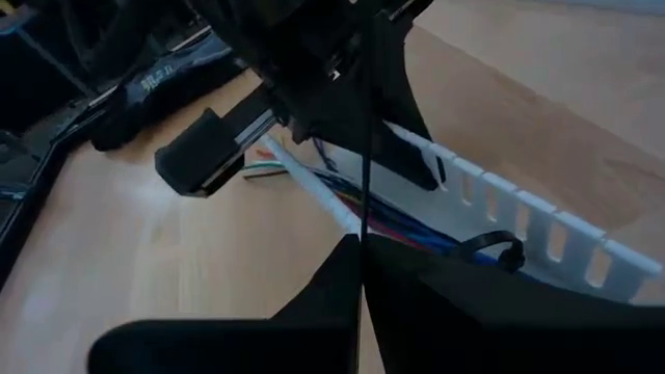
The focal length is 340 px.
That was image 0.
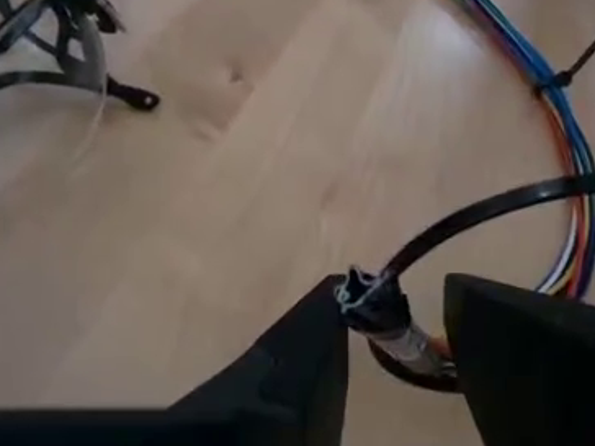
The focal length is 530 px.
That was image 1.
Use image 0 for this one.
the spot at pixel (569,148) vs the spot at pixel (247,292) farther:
The spot at pixel (247,292)
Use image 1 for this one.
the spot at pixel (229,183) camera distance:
18.9cm
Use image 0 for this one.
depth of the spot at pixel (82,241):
30.4cm
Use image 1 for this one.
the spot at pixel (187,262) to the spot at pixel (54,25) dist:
8.6cm
